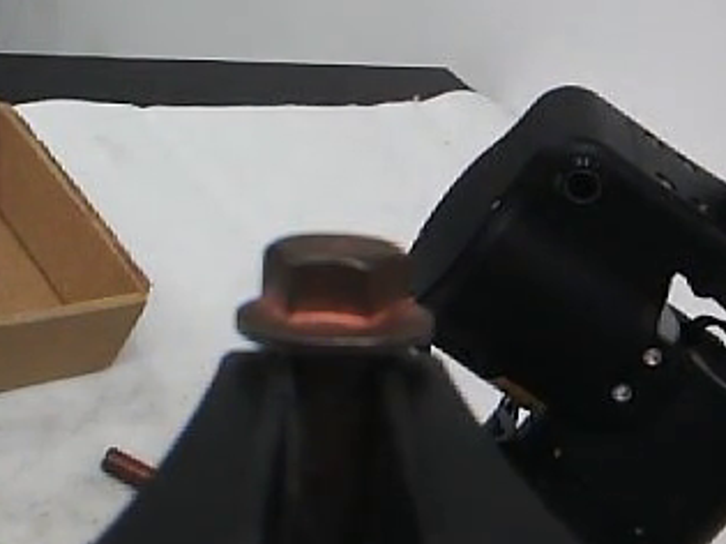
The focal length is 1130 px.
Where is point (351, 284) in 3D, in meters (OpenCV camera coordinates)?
(-0.001, 0.001, 0.109)

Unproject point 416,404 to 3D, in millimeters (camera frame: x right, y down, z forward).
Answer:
(5, 12, 104)

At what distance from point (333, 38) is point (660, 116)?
34.1 centimetres

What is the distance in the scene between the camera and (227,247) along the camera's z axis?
596 mm

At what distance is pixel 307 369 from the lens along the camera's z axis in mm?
108

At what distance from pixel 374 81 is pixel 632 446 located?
63.9cm

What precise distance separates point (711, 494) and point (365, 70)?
2.155 ft

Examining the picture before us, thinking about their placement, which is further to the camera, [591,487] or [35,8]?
[35,8]

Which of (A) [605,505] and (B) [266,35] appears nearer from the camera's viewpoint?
(A) [605,505]

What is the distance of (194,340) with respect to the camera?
20.63 inches

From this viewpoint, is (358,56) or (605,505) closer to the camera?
(605,505)

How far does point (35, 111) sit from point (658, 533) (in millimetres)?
443

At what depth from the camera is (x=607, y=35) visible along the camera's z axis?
0.864 meters

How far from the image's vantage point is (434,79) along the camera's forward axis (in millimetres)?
945

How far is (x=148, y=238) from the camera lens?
571 millimetres

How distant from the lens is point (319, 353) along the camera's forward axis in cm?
10.5

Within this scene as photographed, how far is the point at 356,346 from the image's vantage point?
0.344ft
